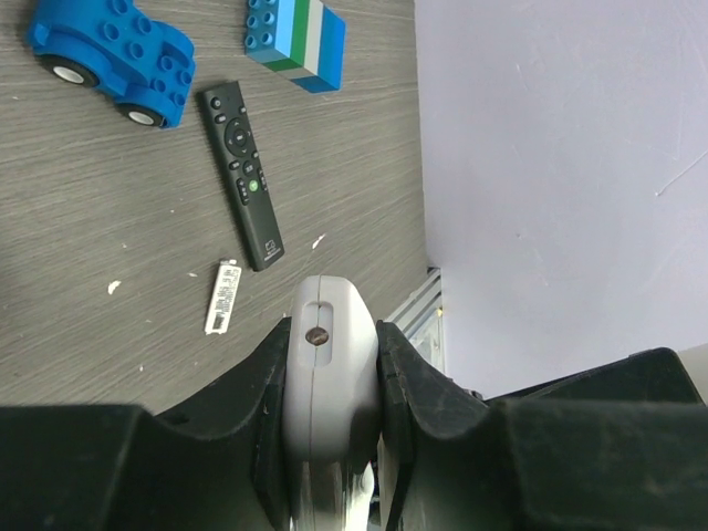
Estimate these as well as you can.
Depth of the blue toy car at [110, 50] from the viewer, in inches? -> Its depth is about 10.0 in.
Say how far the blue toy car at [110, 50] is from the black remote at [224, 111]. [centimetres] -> The distance is about 11.0 cm.
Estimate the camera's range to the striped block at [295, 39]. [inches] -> I'd estimate 15.4 in.
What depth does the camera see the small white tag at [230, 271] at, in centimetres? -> It's 38.7 cm away.
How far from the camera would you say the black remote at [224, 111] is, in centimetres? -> Roughly 35.8 cm from the viewpoint.
